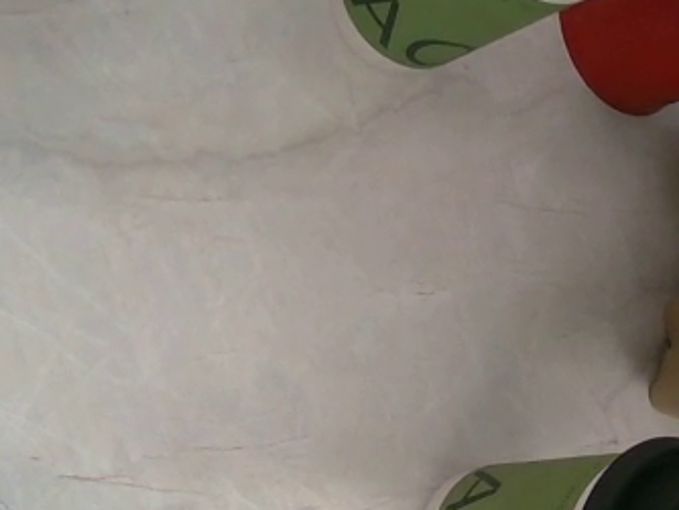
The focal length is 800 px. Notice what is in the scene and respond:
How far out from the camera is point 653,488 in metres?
0.222

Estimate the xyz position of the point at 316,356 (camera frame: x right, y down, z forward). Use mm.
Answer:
(-9, 39, 306)

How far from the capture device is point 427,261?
1.109 ft

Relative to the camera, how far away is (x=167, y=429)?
0.902ft

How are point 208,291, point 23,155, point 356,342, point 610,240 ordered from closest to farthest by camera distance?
point 23,155
point 208,291
point 356,342
point 610,240

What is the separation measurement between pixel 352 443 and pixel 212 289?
8.0 cm

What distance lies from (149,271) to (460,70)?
17.2 cm

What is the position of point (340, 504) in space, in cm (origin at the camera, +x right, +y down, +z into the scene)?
(0.1, 9.5, 30.0)

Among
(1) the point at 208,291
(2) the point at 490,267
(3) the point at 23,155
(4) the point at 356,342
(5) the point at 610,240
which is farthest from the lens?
(5) the point at 610,240

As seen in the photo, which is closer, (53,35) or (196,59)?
(53,35)

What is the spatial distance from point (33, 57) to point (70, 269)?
0.073 m

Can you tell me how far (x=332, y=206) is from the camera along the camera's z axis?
321 millimetres

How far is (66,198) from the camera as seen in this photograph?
27.4cm

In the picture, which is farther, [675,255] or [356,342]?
[675,255]

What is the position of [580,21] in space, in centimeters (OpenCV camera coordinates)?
(11.9, -11.5, 39.1)

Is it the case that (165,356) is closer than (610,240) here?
Yes

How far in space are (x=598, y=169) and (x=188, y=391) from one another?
0.774 ft

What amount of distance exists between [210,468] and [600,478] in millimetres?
132

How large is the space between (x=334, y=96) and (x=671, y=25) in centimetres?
15.7

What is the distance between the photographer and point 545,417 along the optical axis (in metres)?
0.354

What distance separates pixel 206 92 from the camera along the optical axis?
304 millimetres

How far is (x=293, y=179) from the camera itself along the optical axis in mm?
315

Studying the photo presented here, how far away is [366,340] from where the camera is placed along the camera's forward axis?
0.318 meters
